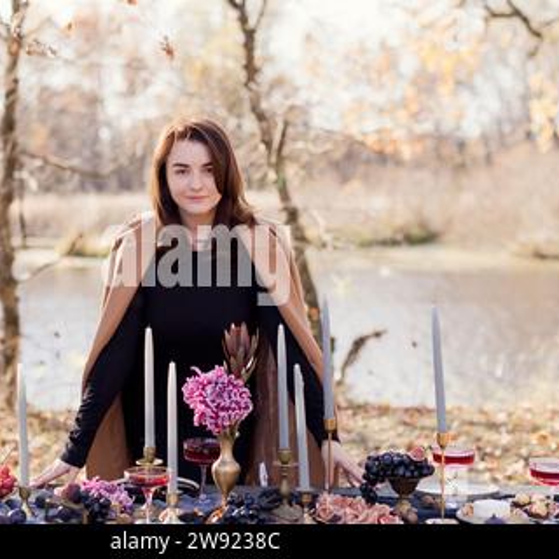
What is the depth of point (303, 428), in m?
2.215
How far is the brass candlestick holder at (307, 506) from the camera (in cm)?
230.1
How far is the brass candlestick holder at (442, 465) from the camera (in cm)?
227.9
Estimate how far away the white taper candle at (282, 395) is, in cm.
224.6
